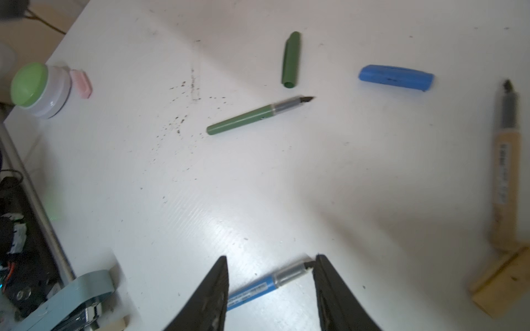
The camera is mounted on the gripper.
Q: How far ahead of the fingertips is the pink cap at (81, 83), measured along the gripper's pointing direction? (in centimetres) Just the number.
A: 26.8
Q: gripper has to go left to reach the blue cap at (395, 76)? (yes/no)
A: No
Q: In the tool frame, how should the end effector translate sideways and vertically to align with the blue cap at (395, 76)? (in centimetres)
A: right by 11.3, up by 7.6
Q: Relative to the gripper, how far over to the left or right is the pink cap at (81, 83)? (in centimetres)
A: left by 30.9
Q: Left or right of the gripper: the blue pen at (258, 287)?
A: left
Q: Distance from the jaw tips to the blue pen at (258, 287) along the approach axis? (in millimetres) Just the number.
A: 39
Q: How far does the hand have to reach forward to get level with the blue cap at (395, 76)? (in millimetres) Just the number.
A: 117
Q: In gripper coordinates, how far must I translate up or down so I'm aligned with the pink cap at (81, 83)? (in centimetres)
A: up by 5.7
